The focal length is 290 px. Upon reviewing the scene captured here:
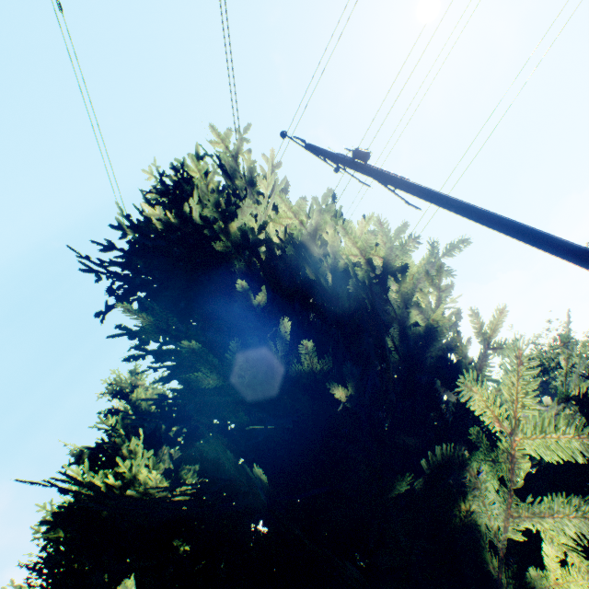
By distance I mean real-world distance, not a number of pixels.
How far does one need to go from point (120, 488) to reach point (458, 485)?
19.6 ft

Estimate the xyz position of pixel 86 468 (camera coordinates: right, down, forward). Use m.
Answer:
(-3.77, 3.16, 5.34)

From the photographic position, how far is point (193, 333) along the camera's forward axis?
7.68 feet

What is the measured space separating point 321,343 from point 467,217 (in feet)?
10.8

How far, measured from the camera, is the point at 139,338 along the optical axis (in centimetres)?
230

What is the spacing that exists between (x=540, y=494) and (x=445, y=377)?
0.79 m

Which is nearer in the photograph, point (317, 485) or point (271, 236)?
point (317, 485)

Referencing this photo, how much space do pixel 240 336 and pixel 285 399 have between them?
34.9 inches

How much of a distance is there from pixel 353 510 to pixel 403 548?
36 cm

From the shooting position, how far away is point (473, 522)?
1.37m

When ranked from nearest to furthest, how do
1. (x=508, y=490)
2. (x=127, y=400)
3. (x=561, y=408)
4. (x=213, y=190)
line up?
(x=508, y=490)
(x=561, y=408)
(x=213, y=190)
(x=127, y=400)

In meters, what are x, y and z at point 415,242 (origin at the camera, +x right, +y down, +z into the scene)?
(1.00, -0.43, 2.45)

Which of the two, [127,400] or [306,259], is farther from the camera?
[127,400]

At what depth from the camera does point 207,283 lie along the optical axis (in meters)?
4.12

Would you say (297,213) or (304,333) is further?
(304,333)

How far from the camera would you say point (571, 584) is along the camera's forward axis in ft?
3.36

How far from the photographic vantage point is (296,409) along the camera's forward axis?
1.96 meters

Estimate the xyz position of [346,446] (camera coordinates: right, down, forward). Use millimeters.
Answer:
(333, 975, 1886)

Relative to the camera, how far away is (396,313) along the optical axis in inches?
89.7

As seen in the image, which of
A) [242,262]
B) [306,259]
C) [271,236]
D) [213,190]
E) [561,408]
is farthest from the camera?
[213,190]

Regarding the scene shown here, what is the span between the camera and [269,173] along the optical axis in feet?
11.5

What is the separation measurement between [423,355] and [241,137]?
13.7ft

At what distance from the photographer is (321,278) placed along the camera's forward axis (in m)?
2.77
